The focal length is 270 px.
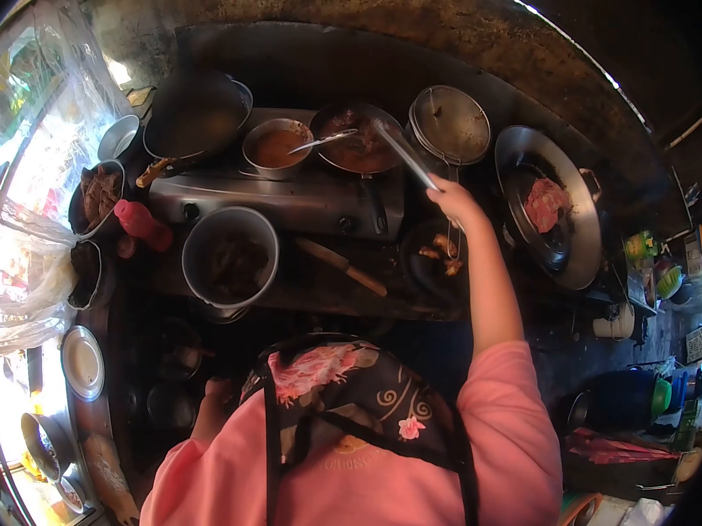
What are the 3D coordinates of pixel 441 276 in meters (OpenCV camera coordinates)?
(0.241, 0.036, 0.692)

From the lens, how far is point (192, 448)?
0.19m

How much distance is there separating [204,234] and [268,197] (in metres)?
0.19

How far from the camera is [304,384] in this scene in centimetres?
28.2

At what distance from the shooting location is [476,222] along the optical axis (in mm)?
386

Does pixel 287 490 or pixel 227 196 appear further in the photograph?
pixel 227 196

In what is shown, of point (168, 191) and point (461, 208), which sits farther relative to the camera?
point (168, 191)

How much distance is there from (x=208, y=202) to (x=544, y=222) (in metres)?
0.94

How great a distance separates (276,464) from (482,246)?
0.39m

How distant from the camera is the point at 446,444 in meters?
0.20

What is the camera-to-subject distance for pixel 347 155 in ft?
2.13

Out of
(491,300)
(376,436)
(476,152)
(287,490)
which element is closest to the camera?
(287,490)

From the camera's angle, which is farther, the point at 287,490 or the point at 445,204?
the point at 445,204

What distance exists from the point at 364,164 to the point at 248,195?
30.5cm

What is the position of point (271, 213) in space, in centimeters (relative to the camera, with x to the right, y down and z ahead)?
(-20.4, -12.7, 66.8)

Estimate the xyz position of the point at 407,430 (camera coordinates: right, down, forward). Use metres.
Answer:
(0.054, 0.152, 0.208)

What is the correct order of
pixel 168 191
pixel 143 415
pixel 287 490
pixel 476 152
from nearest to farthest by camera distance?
pixel 287 490 < pixel 168 191 < pixel 476 152 < pixel 143 415

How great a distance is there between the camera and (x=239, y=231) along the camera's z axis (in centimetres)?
67.4

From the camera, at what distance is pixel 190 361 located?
41.26 inches

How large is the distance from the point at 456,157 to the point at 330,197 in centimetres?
36.0

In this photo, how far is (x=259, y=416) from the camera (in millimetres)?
227

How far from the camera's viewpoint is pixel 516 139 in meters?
0.68

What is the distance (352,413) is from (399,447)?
0.184 ft
